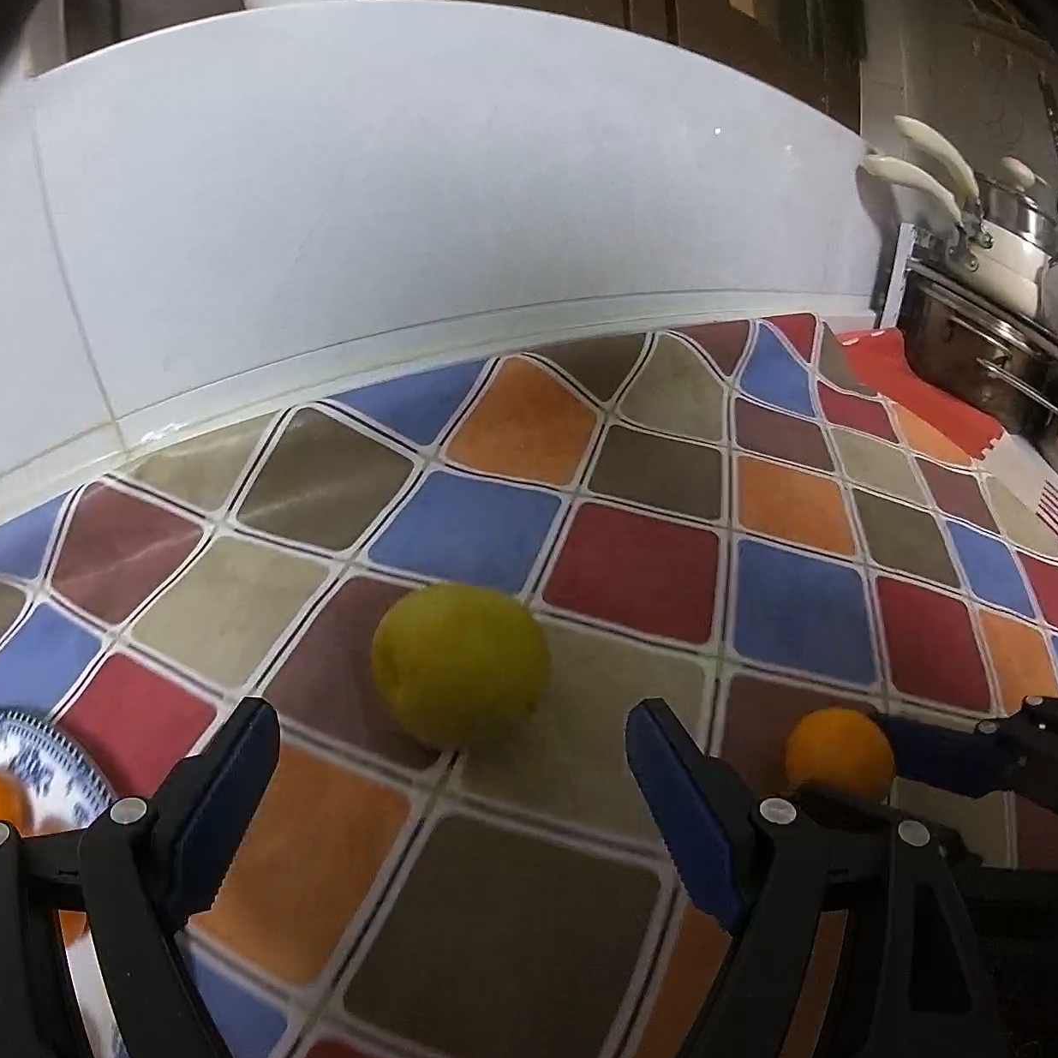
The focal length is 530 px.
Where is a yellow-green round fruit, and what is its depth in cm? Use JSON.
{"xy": [460, 657], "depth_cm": 13.3}
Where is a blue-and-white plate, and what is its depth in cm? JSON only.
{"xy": [70, 781], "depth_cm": 13.5}
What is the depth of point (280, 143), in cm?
16.9
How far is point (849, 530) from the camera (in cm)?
21.7
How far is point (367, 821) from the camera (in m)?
0.141
